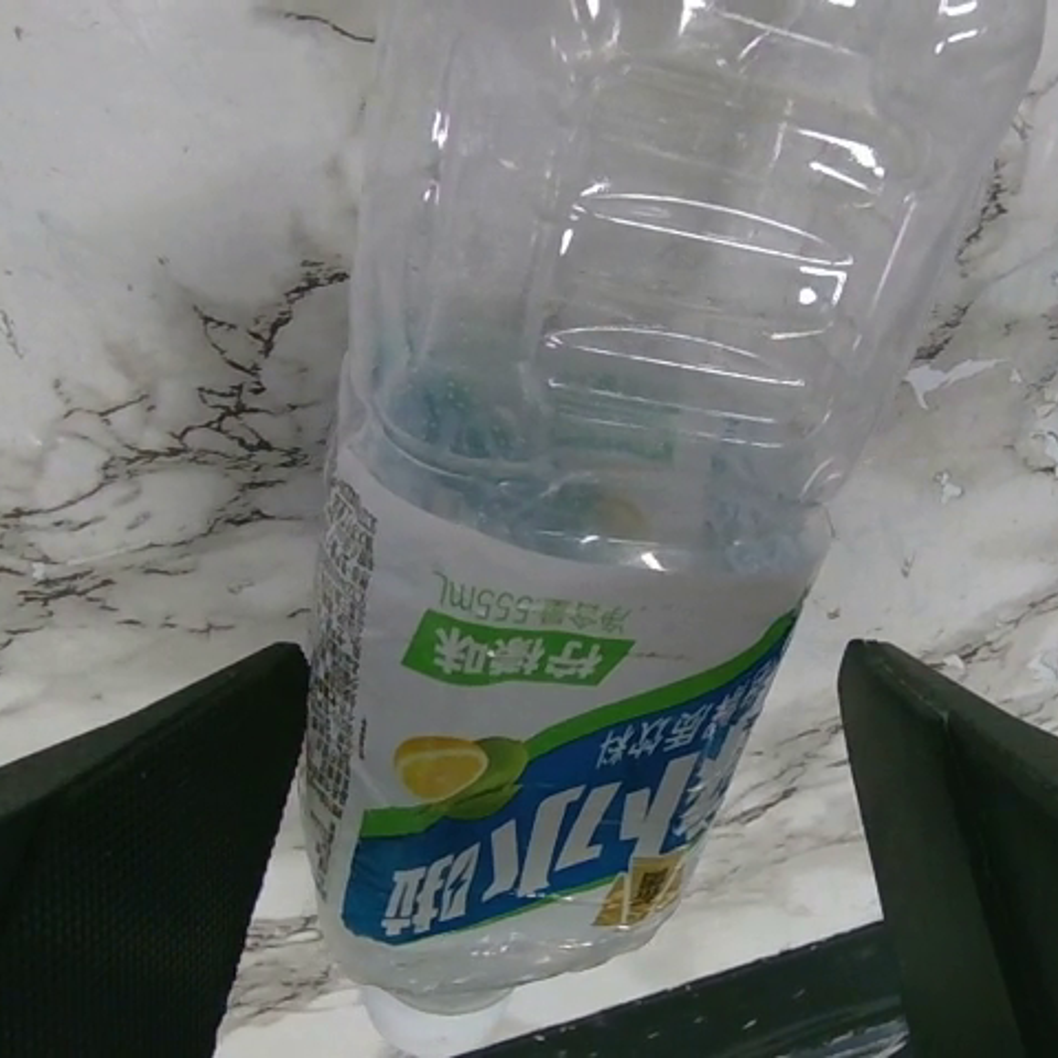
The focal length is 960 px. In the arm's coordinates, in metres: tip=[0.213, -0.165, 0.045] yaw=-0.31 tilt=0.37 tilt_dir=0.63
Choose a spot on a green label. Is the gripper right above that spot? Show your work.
Green label: pixel (470, 655)
Spot straight below the gripper: (535, 534)
Offset right in the picture ≈ -0.016 m
Offset up in the picture ≈ 0.022 m, ignoring height (the point only appears below the landing spot because of the viewpoint)
Picture right, in the arm's axes = (cos(yaw), sin(yaw)) = (cos(-0.31), sin(-0.31)) = (0.952, -0.305)
Picture up, in the arm's axes = (-sin(yaw), cos(yaw)) = (0.305, 0.952)
Move = offset right × picture right + offset up × picture up = -0.016 × (0.952, -0.305) + 0.022 × (0.305, 0.952) = (-0.009, 0.026) m
Target = tip + move = (0.213, -0.165) + (-0.009, 0.026) = (0.204, -0.139) m
Length of the move = √((-0.009)² + 0.026²) = 0.028 m
Lined up (within 0.02 m)? 0.028 ≥ 0.02, so no
